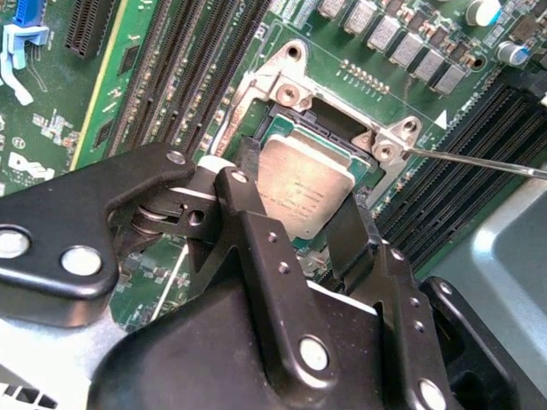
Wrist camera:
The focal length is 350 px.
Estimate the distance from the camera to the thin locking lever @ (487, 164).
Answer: 11.4 cm
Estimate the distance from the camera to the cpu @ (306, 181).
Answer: 14.7 cm
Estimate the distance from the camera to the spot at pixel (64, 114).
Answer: 14.0 cm
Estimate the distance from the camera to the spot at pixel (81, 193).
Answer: 7.3 cm
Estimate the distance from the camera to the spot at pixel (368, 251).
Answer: 12.0 cm
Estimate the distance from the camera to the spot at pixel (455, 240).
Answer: 17.5 cm
